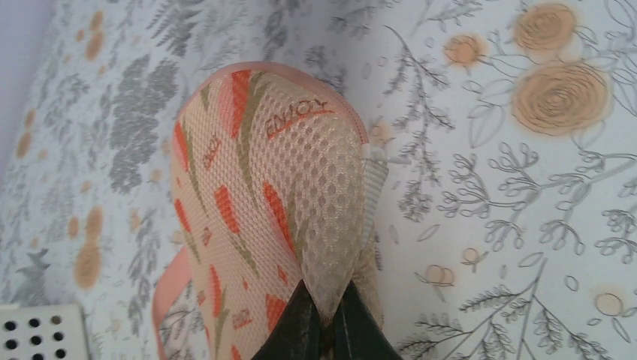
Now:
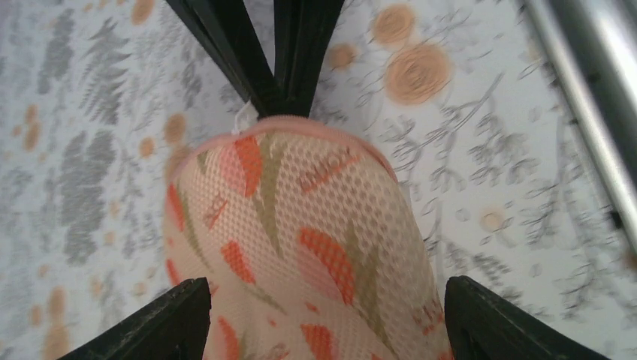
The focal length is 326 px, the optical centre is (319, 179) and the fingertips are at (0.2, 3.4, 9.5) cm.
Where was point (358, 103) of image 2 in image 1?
[472, 114]
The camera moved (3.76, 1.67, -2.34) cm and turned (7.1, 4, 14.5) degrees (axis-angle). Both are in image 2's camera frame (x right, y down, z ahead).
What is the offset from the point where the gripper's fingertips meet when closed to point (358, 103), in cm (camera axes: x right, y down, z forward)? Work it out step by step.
Match in image 1: (472, 114)
Lens distortion: small
Corrected for the turn = (472, 114) rotated by (-7.1, -4, -14.5) degrees = (427, 125)
Shift in x = 427 - 358 = 69 px
Pixels from centre = 427 - 319 = 108 px
Depth = (focal length * move right - pixels from centre * move ahead) / shift = (326 * 3.76 - 108 * (-2.34)) / 69 = (1225.76 - (-252.72)) / 69 = 1478.48 / 69 = 21.4 cm
Right of the camera = (x - centre x) * depth / focal length = (358 - 319) * 21.4 / 326 = 2.6 cm
Down from the camera = (y - centre y) * depth / focal length = (103 - 179) * 21.4 / 326 = -5.0 cm
Offset = (right, down, depth) - fingertips = (2.6, -5.0, 21.4) - (0.2, 3.4, 9.5) = (2.4, -8.4, 11.9) cm
Between the fingers? no
